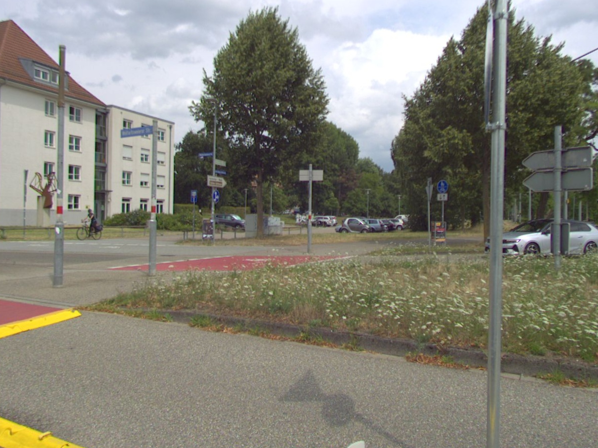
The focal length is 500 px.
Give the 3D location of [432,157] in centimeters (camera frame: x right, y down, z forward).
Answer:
(650, -320, 2464)

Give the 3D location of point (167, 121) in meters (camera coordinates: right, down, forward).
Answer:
(-15.80, -11.95, 59.07)

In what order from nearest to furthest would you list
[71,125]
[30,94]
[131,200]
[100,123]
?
[30,94], [71,125], [100,123], [131,200]

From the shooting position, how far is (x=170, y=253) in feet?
62.4

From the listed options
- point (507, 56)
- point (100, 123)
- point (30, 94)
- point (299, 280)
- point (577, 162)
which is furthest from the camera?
point (100, 123)

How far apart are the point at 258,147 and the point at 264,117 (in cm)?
213

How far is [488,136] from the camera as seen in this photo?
81.3ft

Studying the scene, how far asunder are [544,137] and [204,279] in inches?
839

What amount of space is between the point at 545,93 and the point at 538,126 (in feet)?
4.40

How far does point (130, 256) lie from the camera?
16.7m

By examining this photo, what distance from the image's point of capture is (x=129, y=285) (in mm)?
9634

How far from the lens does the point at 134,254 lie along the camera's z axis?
1802 cm

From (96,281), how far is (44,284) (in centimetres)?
99

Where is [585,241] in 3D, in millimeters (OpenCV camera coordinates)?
(7855, 453, 14003)

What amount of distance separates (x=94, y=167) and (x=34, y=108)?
8.10 m

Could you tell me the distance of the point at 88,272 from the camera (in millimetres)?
11488

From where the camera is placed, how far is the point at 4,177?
39.7m

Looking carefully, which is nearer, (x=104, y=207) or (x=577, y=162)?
(x=577, y=162)

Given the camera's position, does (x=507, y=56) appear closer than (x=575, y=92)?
Yes

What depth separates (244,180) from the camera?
89.7ft

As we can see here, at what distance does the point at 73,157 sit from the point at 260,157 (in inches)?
1097

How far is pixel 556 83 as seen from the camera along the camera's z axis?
70.1 feet

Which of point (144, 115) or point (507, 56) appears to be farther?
point (144, 115)
